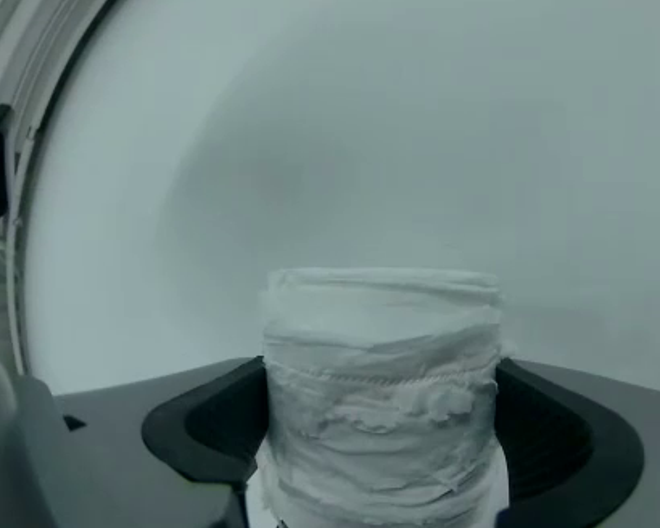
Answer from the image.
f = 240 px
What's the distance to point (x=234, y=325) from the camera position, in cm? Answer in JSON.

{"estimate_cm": 25.6}

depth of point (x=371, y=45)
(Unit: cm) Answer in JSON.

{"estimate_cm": 17.9}

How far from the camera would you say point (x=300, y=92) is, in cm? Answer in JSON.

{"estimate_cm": 21.2}

